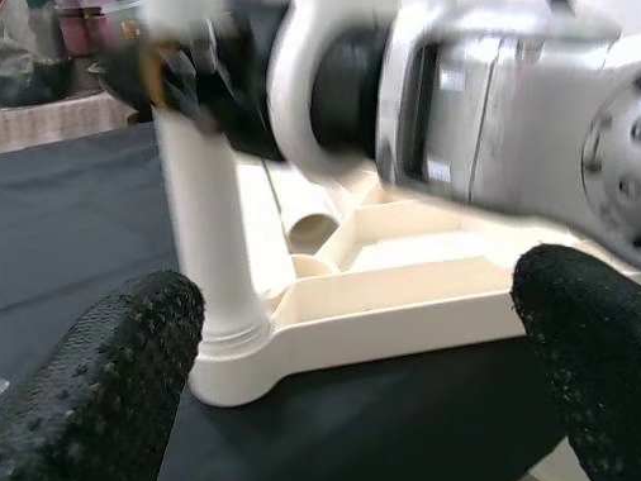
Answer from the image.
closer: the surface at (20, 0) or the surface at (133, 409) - The surface at (133, 409).
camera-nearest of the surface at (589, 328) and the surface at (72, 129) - The surface at (589, 328).
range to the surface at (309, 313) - 34.3 cm.
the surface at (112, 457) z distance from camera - 6.4 cm.
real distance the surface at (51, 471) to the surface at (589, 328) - 7.5 cm.
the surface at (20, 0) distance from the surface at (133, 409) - 145.7 cm.
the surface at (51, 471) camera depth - 5.6 cm.
